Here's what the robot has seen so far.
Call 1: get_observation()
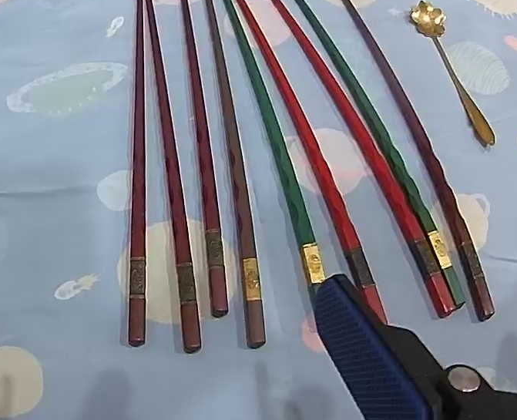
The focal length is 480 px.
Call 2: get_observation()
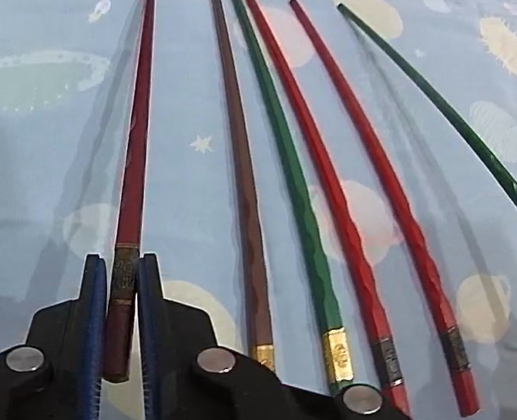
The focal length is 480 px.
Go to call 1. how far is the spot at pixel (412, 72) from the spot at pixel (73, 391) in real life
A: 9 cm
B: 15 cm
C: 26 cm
C
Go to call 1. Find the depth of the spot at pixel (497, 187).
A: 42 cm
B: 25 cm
B
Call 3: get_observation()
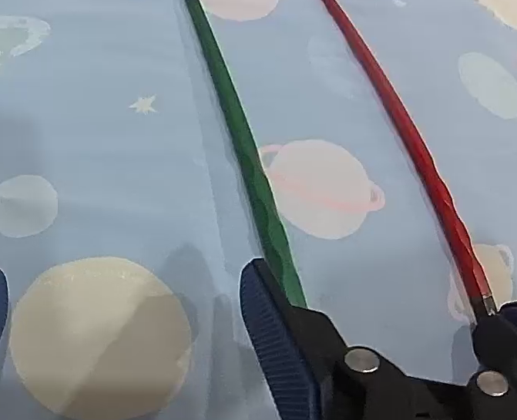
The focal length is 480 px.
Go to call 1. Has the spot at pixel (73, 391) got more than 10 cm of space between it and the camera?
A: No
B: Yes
B
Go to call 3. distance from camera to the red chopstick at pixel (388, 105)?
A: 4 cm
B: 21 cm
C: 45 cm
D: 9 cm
B
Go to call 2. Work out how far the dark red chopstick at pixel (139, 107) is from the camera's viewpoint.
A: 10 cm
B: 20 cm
B
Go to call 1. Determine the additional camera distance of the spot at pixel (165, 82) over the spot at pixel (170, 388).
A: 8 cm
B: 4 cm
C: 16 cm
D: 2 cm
A
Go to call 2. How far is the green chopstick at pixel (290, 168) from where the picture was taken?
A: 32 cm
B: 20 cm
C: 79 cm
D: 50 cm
B
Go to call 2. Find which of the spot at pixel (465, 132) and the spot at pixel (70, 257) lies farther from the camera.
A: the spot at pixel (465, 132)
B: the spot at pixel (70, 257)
A
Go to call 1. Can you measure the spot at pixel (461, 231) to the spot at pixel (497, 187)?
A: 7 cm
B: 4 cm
B
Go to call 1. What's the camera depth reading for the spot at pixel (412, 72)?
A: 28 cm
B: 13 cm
A
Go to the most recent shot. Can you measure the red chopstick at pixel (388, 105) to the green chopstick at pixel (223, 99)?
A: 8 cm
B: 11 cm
A
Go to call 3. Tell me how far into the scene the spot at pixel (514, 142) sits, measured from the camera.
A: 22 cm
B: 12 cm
A
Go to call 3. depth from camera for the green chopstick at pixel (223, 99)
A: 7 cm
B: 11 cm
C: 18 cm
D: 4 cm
C
